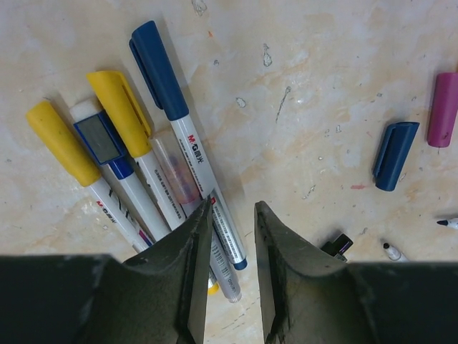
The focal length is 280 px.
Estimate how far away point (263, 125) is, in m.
0.150
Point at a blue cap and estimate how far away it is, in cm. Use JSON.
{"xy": [399, 134], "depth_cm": 15.5}
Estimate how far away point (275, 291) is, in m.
0.073
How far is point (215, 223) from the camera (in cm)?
16.1
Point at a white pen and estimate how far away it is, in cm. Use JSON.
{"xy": [395, 254], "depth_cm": 19.2}
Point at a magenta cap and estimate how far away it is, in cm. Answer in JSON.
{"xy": [444, 109], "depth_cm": 15.3}
